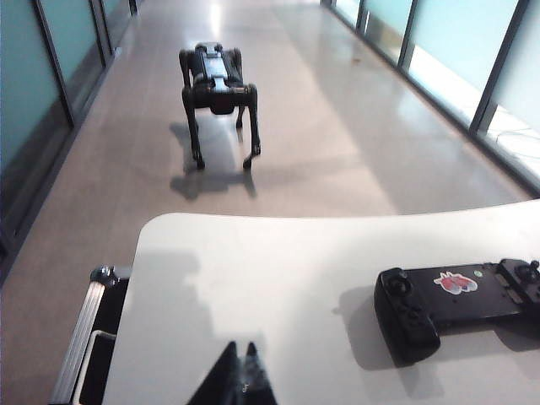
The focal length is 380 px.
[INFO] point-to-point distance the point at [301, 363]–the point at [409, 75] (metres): 3.06
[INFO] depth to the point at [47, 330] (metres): 1.20
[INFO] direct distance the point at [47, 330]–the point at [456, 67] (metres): 2.59
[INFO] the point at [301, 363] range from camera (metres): 0.41
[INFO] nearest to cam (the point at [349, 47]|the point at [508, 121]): point at [508, 121]
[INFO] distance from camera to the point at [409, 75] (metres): 3.04
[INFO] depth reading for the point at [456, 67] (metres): 2.47
